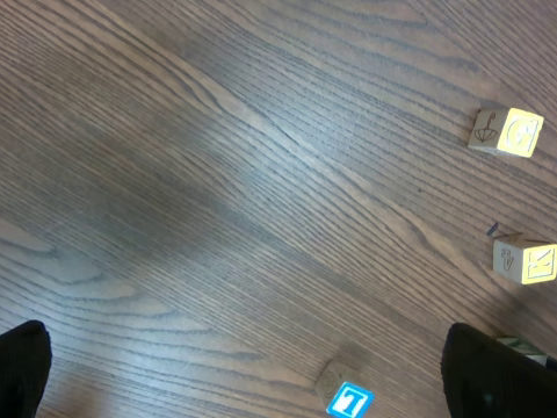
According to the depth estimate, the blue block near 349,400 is 295 millimeters from the camera.
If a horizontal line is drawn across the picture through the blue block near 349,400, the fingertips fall above it.
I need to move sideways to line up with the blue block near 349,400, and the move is 85 millimeters to the right.
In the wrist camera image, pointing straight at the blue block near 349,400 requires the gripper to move down.
